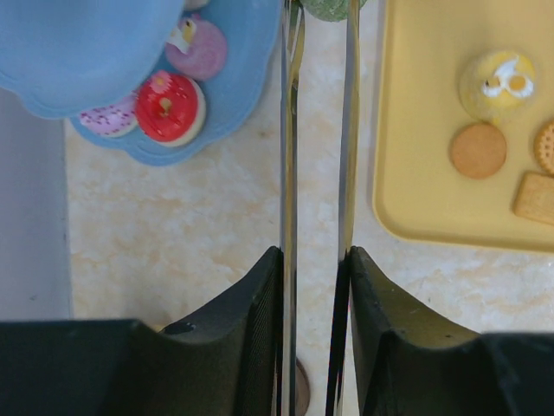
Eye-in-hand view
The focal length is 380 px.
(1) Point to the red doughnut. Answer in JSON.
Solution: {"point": [166, 106]}
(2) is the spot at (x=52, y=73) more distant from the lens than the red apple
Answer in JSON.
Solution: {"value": null}
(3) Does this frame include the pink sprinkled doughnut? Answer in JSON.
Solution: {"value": true}
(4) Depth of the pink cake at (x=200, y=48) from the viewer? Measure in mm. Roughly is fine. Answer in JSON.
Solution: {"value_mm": 342}
